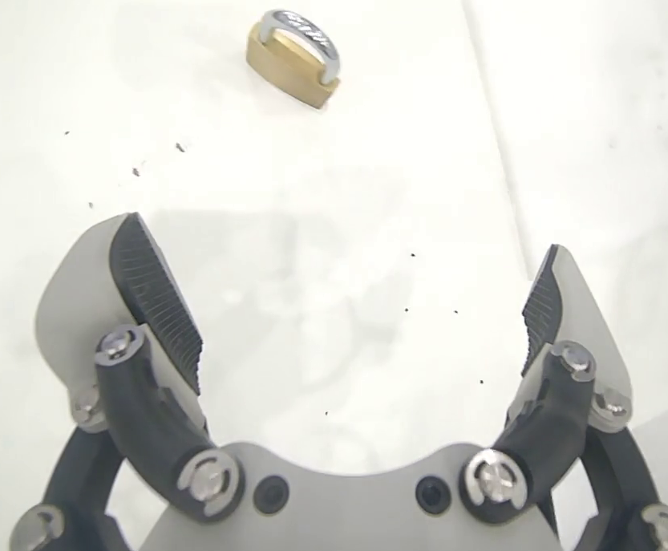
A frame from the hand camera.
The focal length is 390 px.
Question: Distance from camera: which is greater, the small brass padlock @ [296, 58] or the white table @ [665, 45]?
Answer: The white table

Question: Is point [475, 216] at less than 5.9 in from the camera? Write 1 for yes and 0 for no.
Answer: 0

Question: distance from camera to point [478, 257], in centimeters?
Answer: 24.3 cm

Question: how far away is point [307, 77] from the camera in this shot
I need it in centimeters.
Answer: 16.6 cm

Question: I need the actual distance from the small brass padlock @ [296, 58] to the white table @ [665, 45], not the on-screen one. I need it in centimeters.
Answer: 30.0 cm

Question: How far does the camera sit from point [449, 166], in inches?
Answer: 8.9 in

